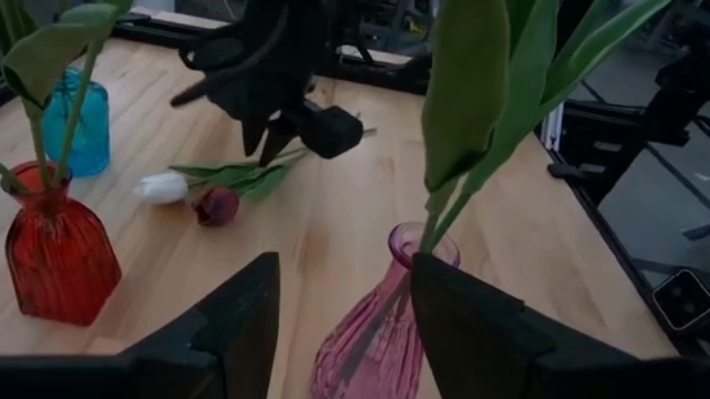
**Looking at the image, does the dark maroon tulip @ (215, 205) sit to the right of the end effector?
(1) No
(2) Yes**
1

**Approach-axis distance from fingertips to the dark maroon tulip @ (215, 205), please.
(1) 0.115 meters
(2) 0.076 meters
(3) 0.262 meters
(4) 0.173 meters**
3

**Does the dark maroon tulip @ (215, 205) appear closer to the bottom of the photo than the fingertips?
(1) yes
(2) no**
2

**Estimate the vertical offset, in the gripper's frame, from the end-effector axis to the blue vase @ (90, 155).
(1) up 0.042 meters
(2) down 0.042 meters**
2

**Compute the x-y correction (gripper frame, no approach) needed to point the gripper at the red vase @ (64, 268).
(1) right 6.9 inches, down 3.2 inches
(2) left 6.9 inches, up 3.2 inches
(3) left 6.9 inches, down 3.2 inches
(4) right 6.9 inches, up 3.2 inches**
3

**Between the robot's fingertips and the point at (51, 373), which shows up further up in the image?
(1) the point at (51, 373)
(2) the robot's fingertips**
2

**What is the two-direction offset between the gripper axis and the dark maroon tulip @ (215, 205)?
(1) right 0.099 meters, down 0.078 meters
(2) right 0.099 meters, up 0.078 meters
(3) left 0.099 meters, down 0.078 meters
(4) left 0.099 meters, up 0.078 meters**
3

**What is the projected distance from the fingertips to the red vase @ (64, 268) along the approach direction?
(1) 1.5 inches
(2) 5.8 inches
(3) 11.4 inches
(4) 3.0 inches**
2

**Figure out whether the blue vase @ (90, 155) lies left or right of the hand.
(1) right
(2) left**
2

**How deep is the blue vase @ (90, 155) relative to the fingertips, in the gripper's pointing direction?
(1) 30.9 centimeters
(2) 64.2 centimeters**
1

